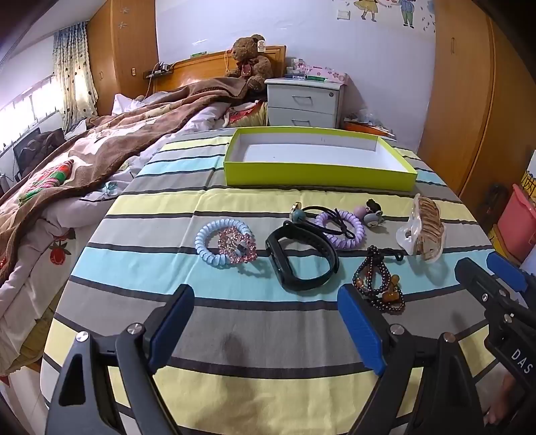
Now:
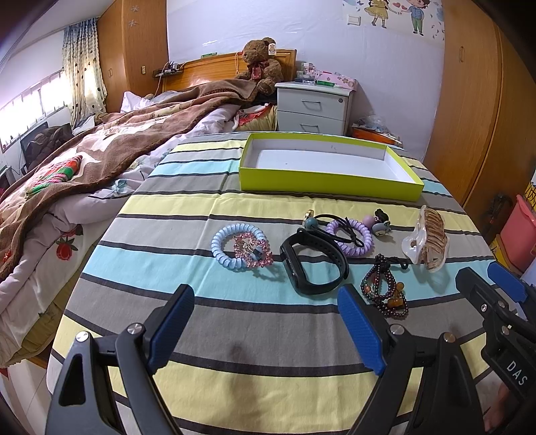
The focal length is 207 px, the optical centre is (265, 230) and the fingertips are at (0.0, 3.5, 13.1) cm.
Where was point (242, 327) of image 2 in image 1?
[227, 327]
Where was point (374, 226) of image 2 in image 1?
[365, 217]
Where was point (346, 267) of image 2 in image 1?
[336, 260]
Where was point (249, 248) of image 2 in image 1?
[232, 244]
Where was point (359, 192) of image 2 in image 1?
[350, 183]
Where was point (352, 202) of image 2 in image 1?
[342, 193]
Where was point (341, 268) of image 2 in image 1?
[331, 262]
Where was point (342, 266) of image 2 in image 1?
[331, 260]
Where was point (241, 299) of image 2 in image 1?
[226, 298]
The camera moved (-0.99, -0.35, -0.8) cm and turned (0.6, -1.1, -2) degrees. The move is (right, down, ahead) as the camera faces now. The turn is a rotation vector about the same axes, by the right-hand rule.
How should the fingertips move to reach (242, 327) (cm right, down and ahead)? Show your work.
Match in image 1: (227, 327)
Lens distortion: too large to triangulate
Depth by eye ~ 14.2 cm
Right of the camera ~ -1.7 cm
Down from the camera ~ 7.3 cm
Offset = (right, down, depth) - fingertips = (-1.7, 7.3, 14.2) - (0.0, 3.5, 13.1) = (-1.7, 3.8, 1.1) cm
If I closed now, would that point be between the fingertips? no
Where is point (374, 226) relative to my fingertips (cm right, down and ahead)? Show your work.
Match in image 1: (365, 217)
Lens distortion: too large to triangulate
Depth by eye ~ 20.3 cm
Right of the camera ~ 11.9 cm
Down from the camera ~ -0.4 cm
Offset = (right, down, depth) - fingertips = (11.9, -0.4, 20.3) - (0.0, 3.5, 13.1) = (11.9, -3.9, 7.2) cm
If I closed now, would that point be between the fingertips? no
